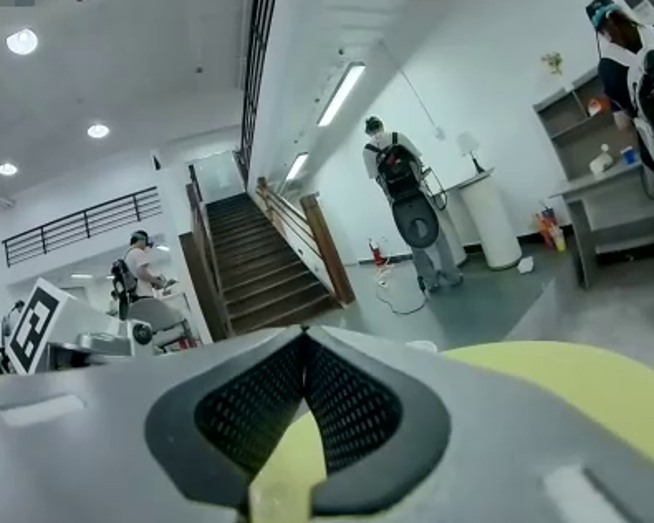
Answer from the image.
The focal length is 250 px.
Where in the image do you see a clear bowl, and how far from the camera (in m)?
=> I don't see the clear bowl anywhere in the frame.
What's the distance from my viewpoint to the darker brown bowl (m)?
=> I can't see the darker brown bowl here.
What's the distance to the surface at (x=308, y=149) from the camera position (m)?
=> 4.40 m.
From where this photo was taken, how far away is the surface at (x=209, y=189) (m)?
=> 6.56 m.
